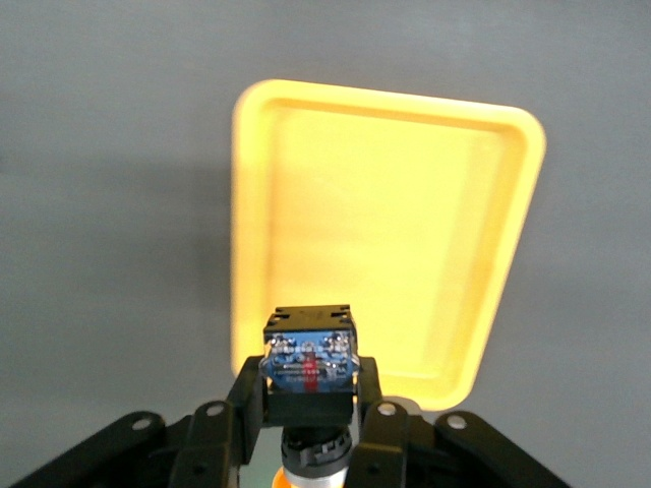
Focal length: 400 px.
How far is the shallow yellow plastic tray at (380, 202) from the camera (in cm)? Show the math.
Actual size ≈ 26.7 cm
Edges: (232, 228), (510, 263)
Apparent size = √((510 - 232)² + (263 - 228)²) = 280 px
Distance from the camera = focal length × actual size / apparent size = 400 × 26.7 / 280 = 38.1 cm
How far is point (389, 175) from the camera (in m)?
0.376
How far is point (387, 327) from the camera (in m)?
0.441
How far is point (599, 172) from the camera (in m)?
0.367
